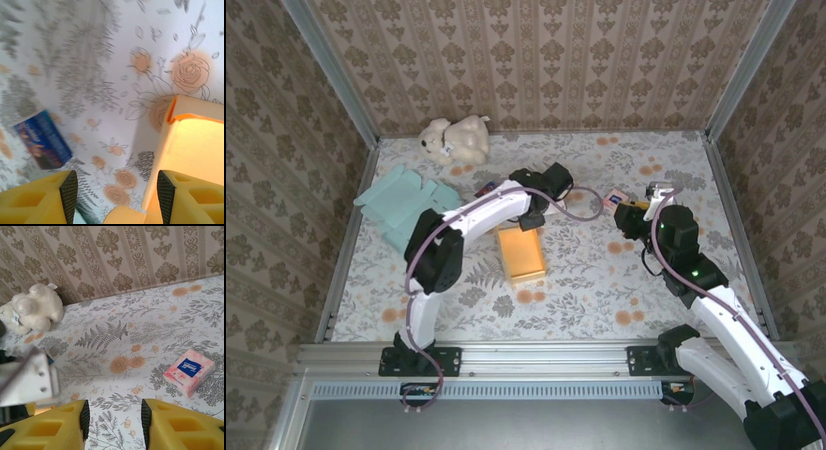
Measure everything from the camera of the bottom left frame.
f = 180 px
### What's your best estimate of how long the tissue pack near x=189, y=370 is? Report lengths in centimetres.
approximately 8 centimetres

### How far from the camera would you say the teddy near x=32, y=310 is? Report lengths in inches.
approximately 21 inches

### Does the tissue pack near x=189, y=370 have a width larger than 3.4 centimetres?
yes

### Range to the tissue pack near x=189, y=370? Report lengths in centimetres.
approximately 31 centimetres

